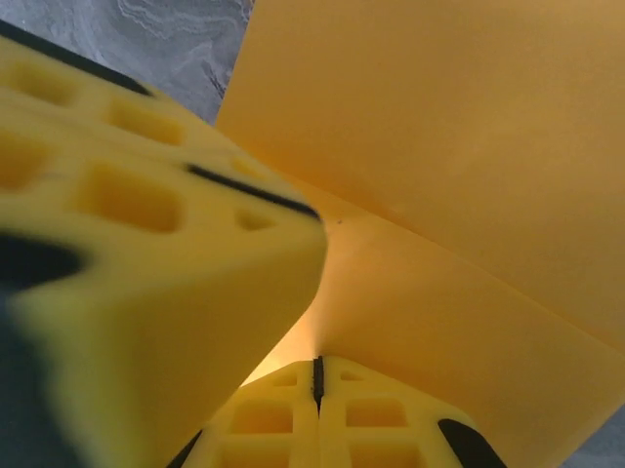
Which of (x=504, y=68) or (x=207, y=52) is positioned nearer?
(x=504, y=68)

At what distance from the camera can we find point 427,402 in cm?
6.8

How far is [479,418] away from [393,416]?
19 mm

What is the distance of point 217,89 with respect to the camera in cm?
9.3

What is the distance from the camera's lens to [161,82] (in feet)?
0.34

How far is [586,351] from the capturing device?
65 mm

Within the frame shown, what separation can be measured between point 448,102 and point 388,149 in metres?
0.01

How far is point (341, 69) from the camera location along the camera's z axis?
0.08m

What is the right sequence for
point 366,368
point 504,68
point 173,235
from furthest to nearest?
point 366,368, point 504,68, point 173,235

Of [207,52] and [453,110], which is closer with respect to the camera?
[453,110]

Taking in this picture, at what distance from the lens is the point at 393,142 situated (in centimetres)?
7.5

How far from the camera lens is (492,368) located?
0.241 feet

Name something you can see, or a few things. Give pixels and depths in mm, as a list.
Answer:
- paper (459, 128): 69 mm

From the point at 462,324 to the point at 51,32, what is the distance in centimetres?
14.8

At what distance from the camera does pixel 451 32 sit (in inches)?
2.59

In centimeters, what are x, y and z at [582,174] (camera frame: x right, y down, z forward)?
(4.3, -1.0, 6.1)

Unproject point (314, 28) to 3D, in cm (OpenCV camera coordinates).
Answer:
(0.0, -4.2, 7.8)

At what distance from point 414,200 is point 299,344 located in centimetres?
4.6
